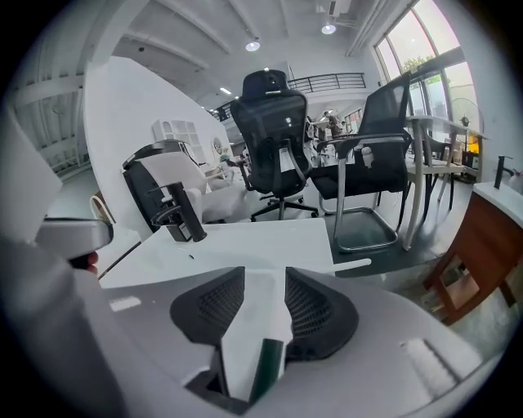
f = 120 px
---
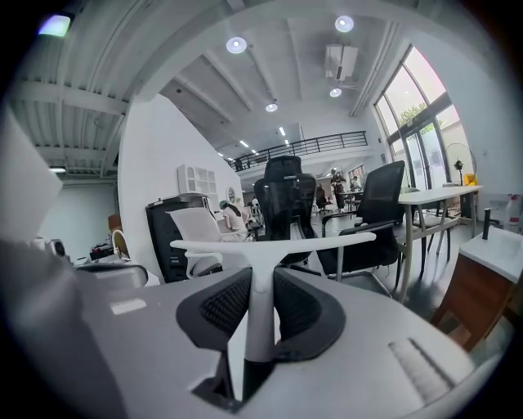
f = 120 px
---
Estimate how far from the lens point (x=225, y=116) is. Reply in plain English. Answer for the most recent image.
I'd estimate 484.4 cm.

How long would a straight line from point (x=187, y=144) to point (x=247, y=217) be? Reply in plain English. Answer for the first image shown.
The distance is about 102.3 cm.

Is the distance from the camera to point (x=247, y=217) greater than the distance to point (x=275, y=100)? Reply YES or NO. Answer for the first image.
YES

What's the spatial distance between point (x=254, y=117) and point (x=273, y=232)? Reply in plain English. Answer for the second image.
~608.5 cm

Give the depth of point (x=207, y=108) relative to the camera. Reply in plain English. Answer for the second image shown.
428.0 cm.

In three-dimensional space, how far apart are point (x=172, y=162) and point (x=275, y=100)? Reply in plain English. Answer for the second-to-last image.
That's roughly 84.4 cm.

